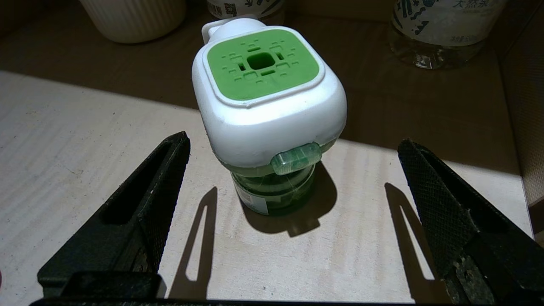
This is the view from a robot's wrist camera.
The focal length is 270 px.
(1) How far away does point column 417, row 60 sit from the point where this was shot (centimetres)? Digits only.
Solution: 20.1
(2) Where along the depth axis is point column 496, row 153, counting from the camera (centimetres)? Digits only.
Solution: 15.7
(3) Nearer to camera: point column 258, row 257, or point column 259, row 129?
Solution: point column 259, row 129
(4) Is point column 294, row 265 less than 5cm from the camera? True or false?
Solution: False.
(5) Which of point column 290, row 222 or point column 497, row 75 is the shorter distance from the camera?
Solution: point column 290, row 222
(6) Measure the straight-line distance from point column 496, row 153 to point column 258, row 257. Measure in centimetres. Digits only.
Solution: 14.8
